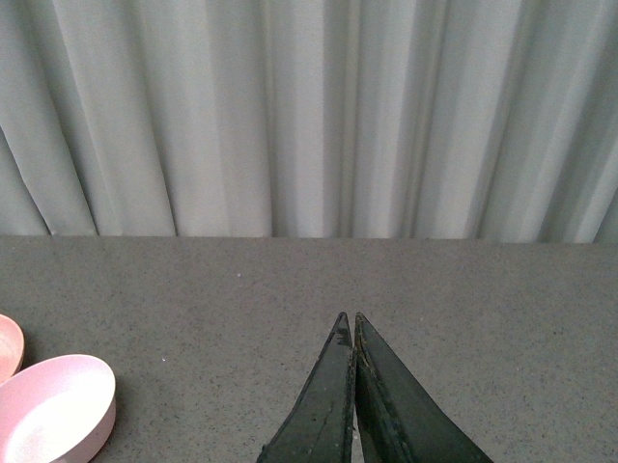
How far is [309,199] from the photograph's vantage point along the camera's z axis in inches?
26.43

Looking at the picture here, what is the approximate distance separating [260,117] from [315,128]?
8.8 cm

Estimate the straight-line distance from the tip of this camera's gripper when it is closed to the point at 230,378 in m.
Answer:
0.373

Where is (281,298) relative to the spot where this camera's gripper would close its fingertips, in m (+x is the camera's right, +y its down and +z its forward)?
(-0.048, 0.067, 0.454)

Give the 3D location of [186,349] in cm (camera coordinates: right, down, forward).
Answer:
(-15.1, 14.0, 47.1)

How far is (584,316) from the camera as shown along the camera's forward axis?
52.1 cm

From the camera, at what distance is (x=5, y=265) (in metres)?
0.627

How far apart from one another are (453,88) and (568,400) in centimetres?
45.1

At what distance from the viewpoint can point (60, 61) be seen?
1.825 ft

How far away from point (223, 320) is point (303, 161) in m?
0.287

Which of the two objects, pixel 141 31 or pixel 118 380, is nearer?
pixel 118 380

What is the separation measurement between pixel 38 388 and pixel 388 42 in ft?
1.983

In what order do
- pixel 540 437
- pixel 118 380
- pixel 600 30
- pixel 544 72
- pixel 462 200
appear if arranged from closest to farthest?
pixel 540 437, pixel 118 380, pixel 600 30, pixel 544 72, pixel 462 200

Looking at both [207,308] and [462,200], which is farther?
[462,200]

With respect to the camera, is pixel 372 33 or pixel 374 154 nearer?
pixel 372 33

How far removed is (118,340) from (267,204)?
12.64 inches

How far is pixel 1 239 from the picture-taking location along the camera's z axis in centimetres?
69.6

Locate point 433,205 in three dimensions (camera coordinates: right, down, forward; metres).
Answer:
(0.226, -0.055, 0.703)

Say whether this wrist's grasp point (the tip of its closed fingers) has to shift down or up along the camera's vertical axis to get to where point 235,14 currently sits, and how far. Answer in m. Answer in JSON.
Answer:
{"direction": "up", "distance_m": 0.321}

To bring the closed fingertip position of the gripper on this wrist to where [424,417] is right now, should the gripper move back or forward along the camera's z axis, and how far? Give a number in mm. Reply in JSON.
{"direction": "back", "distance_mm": 35}

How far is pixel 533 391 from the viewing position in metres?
0.419

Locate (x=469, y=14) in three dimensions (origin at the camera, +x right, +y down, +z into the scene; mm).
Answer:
(225, -311, 534)

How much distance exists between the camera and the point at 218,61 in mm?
537

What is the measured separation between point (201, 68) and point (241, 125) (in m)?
0.098

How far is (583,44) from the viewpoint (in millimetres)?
532

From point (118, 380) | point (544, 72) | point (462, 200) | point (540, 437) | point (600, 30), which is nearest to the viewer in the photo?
point (540, 437)

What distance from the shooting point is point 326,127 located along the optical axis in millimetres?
602
